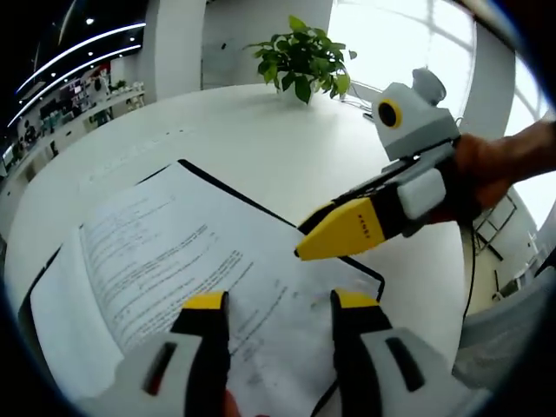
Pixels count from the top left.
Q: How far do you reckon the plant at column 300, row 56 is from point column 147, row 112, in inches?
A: 23.8 inches
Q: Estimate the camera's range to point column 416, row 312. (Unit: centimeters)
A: 12.3 centimeters
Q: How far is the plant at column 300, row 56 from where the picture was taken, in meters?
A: 0.461 meters
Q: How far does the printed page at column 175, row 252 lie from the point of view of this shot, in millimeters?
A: 138 millimeters
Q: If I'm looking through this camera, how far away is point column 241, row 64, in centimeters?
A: 211.7 centimeters
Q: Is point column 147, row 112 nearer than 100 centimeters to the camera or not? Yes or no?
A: yes
